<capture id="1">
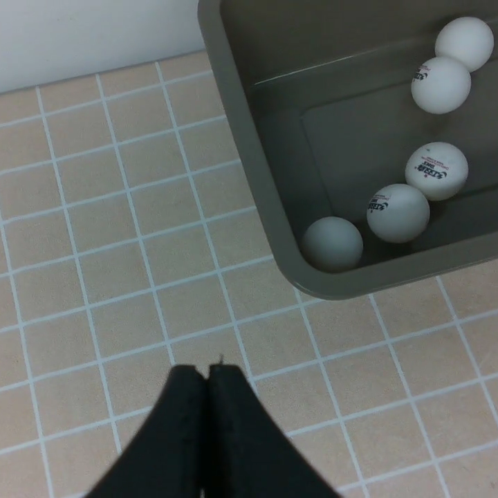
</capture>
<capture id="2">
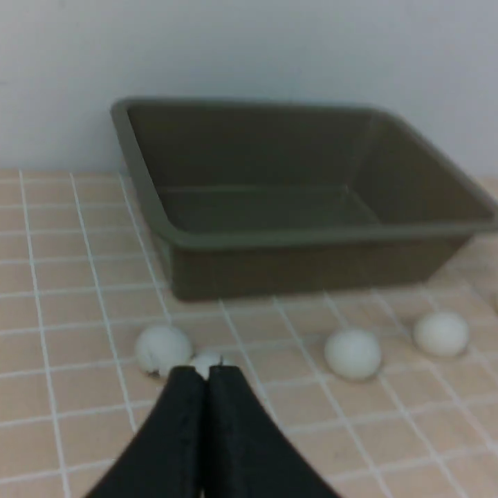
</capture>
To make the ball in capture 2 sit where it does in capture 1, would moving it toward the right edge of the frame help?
yes

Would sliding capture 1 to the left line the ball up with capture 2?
yes

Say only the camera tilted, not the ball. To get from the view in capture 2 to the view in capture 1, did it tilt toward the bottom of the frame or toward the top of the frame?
toward the bottom of the frame

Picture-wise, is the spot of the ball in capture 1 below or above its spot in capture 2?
above

